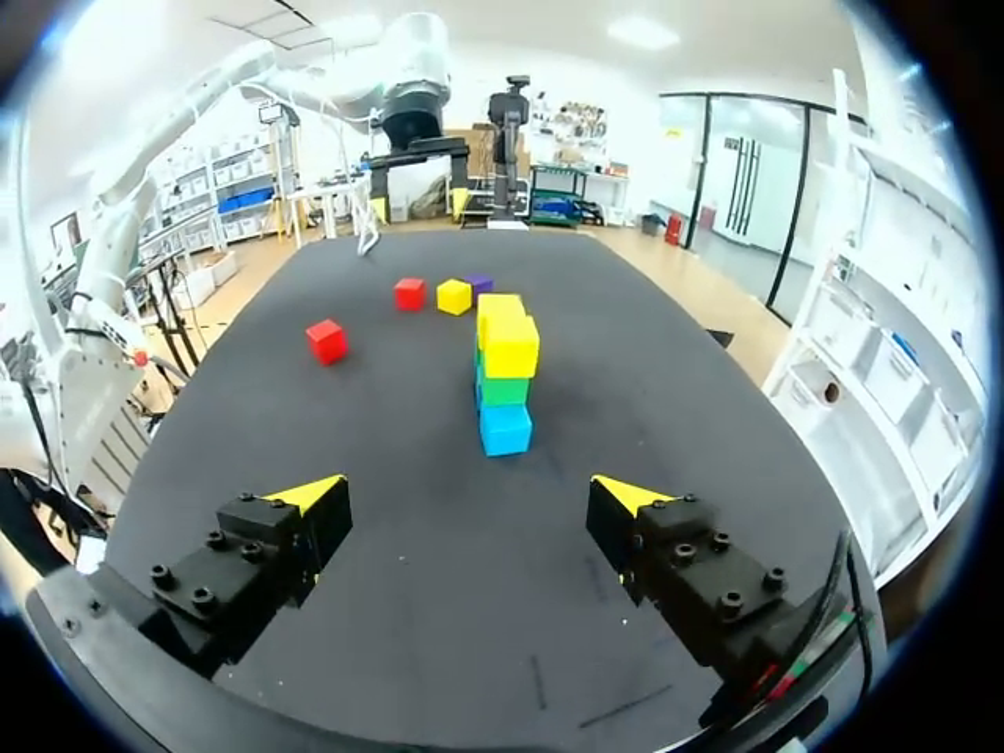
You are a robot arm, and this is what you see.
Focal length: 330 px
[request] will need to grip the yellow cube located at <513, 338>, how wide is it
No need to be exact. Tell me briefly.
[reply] Maybe 0.03 meters.
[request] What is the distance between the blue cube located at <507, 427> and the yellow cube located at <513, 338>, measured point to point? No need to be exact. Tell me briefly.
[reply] Estimated: 0.06 meters.
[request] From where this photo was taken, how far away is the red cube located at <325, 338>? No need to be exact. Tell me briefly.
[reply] About 0.30 meters.
